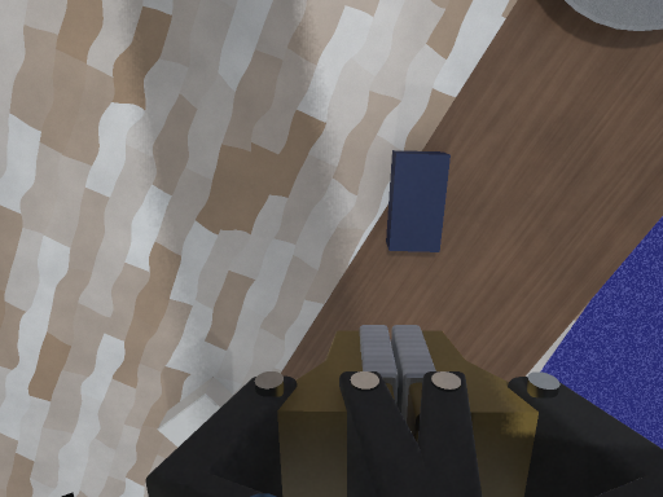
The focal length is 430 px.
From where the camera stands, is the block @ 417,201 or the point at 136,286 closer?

the block @ 417,201

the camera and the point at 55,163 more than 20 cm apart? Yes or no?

yes

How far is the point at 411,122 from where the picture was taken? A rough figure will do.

about 34 cm

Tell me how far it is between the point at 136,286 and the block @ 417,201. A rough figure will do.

about 26 cm

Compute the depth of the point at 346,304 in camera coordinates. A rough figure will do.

about 39 cm

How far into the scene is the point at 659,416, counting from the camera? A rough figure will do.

about 121 cm

